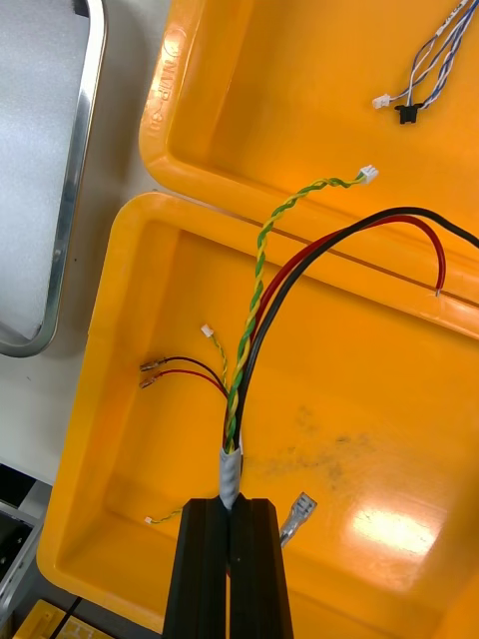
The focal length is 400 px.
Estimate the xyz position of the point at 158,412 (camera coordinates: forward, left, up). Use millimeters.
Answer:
(315, 58, -75)

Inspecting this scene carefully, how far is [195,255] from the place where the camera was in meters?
0.275

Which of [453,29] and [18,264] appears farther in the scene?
[18,264]

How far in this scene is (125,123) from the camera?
263mm

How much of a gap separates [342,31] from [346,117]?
0.046m

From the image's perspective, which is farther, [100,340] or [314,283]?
[314,283]

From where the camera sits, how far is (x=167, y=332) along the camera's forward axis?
294 millimetres

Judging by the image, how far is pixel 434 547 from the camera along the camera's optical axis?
30.5 centimetres

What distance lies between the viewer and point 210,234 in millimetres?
205

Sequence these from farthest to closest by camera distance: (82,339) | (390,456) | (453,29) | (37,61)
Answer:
1. (82,339)
2. (390,456)
3. (37,61)
4. (453,29)

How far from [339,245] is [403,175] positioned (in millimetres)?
85

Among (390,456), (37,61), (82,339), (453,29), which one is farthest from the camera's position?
(82,339)

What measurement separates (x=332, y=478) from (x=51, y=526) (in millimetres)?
212

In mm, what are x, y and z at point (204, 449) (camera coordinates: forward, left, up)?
(317, 22, -105)

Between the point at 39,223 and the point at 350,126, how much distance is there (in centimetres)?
22.1

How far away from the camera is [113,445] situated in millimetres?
317

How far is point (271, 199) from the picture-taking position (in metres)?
0.196

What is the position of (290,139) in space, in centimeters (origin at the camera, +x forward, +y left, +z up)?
(24.5, -3.7, 11.2)

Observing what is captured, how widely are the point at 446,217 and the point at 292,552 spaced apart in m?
0.286

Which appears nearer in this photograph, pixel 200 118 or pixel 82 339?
pixel 200 118

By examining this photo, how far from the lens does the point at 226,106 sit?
24.6 cm

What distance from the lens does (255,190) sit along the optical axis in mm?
196

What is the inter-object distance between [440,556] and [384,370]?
165 millimetres
